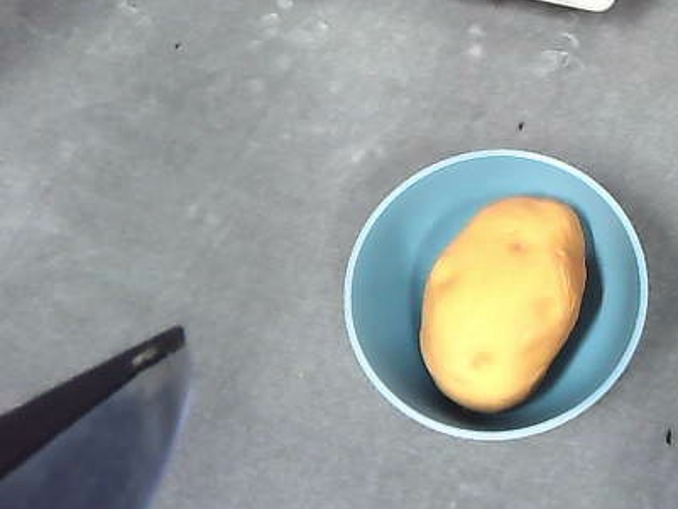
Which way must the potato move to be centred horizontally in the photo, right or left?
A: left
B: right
A
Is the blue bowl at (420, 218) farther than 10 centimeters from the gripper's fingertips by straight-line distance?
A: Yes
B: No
A
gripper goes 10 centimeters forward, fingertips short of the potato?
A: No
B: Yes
B
